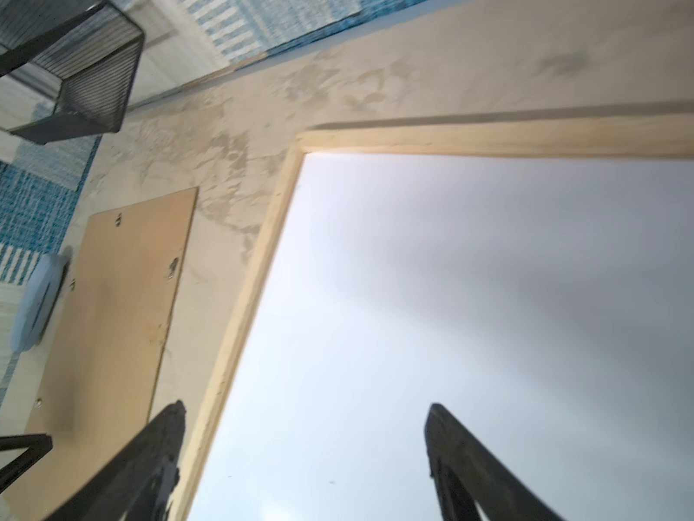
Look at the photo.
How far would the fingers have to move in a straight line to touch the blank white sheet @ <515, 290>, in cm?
approx. 13.3 centimetres
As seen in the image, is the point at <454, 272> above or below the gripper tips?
above
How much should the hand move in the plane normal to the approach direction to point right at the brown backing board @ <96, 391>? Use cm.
left by 25.3 centimetres, down by 21.3 centimetres
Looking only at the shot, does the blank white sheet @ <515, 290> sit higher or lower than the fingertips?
higher
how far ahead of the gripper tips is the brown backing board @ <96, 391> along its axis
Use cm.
approx. 19.3 centimetres
